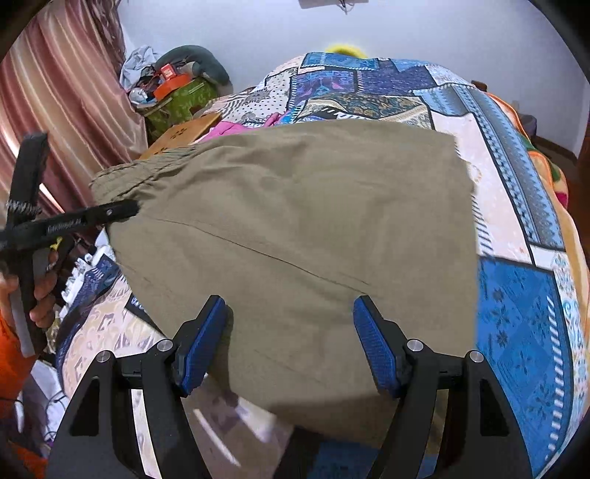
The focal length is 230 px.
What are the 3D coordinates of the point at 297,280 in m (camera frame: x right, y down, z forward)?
(0.005, 0.020, 0.130)

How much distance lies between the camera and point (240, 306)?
0.402 ft

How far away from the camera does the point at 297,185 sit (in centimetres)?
17.6

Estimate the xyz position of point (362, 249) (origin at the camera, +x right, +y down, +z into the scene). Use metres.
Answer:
(0.046, 0.003, 0.138)

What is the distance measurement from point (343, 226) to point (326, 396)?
10.5cm

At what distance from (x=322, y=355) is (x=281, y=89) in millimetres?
712

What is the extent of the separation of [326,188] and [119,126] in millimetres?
1875

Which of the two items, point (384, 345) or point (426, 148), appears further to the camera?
point (426, 148)

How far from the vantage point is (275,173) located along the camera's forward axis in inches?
7.42

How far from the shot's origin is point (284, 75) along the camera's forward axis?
58.2 cm

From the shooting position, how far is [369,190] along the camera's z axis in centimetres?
16.5

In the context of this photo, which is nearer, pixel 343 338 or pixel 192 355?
pixel 192 355

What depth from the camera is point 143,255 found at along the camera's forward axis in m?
0.156

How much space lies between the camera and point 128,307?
13.5 centimetres

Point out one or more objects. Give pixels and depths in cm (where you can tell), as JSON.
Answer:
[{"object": "pants", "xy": [313, 228], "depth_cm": 15.1}, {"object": "cluttered green bag", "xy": [181, 103], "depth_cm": 118.9}, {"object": "striped curtain", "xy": [59, 96]}]

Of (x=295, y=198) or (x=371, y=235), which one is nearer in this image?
(x=371, y=235)

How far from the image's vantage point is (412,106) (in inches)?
12.07

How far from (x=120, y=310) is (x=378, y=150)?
10.64 inches
